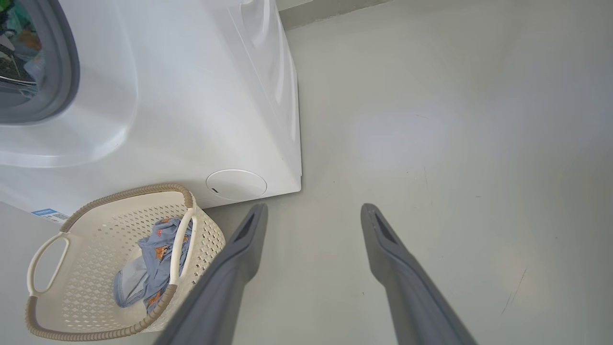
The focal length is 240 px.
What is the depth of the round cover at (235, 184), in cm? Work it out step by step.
Actual span ≈ 10.5 cm
Edges: (205, 181), (266, 188)
Apparent span = √((266 - 205)² + (188 - 181)²) = 61 px
Depth = focal length · actual span / apparent span = 240 · 10.5 / 61 = 41.3 cm
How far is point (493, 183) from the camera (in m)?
0.39
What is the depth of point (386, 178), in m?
0.44
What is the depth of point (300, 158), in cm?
48.1
